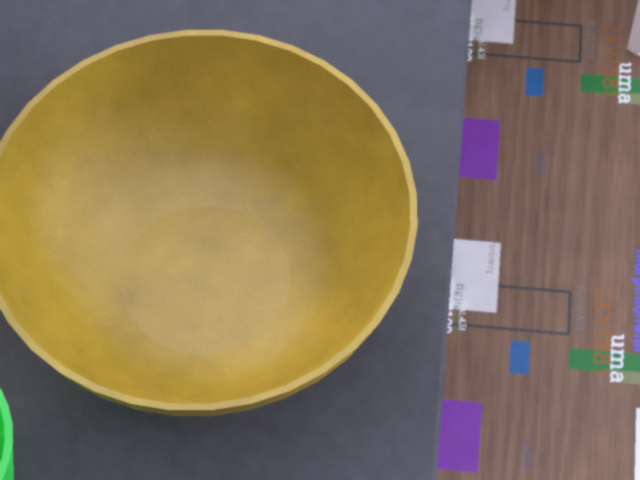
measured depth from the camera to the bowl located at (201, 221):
91 centimetres
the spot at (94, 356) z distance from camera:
86 centimetres
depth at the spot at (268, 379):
85 centimetres
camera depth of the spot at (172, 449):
86 centimetres
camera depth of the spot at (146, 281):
89 centimetres
